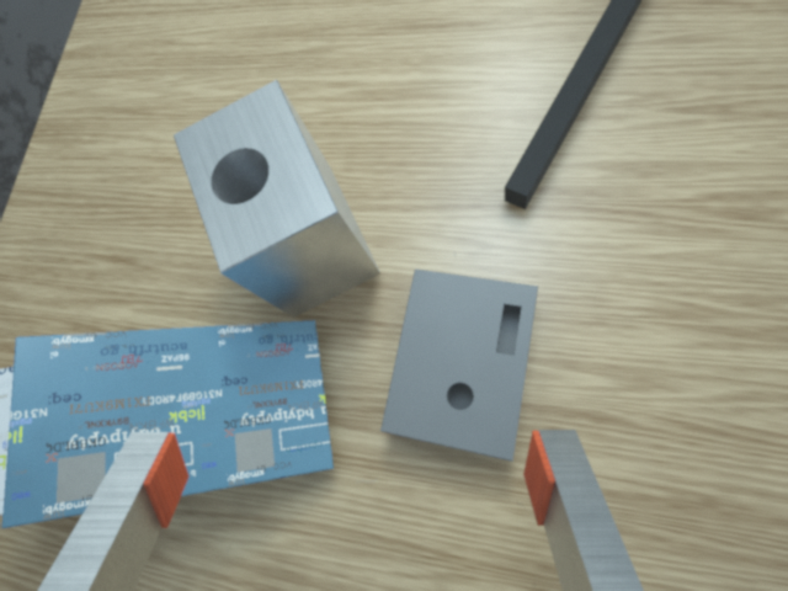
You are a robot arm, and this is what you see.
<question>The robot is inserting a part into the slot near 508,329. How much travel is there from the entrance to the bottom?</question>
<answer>10 mm</answer>
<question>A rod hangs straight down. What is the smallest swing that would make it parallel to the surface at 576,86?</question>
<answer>90 degrees</answer>
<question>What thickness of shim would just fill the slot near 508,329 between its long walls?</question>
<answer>7 mm</answer>
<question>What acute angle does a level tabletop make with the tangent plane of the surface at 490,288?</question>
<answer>0 degrees</answer>
